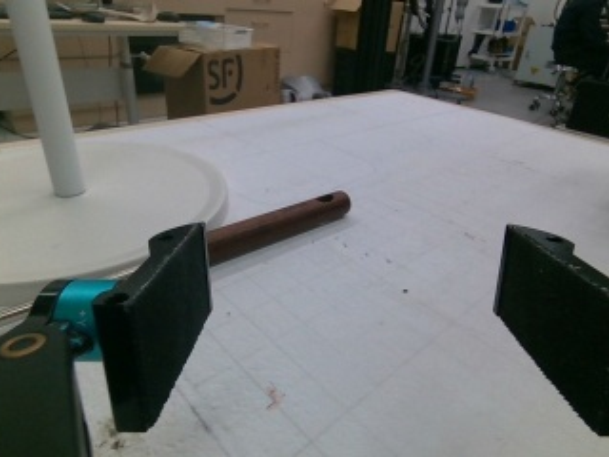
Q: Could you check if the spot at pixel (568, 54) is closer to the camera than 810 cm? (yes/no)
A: Yes
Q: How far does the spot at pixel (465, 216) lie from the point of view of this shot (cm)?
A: 31.7 cm
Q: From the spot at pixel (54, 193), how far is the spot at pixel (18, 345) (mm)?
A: 252 mm
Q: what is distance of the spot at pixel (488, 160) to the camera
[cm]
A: 43.5 cm
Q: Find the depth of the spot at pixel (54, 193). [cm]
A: 27.8 cm
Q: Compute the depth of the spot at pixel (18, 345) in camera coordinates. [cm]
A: 6.2 cm
